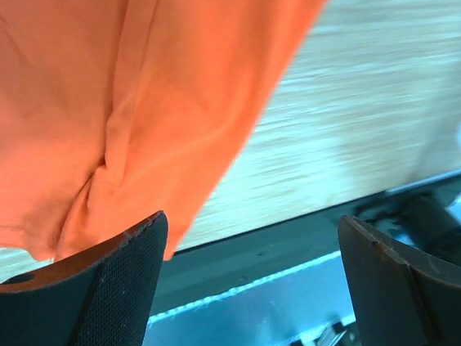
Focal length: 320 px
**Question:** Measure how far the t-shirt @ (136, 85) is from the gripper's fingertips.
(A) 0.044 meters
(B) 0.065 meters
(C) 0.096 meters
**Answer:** (C)

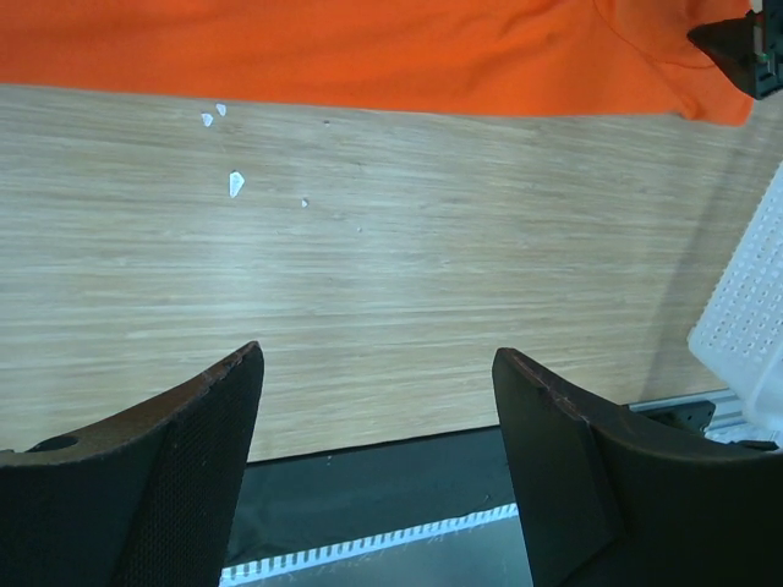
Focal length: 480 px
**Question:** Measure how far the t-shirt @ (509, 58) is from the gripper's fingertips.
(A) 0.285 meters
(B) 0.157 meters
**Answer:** (A)

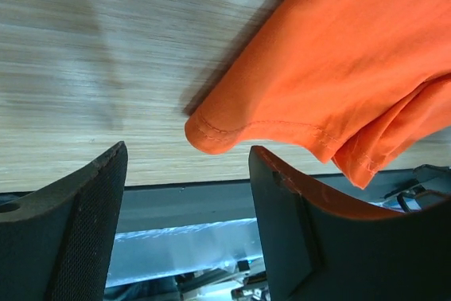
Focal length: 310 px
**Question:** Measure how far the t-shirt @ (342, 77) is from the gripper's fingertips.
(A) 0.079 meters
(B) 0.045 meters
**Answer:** (A)

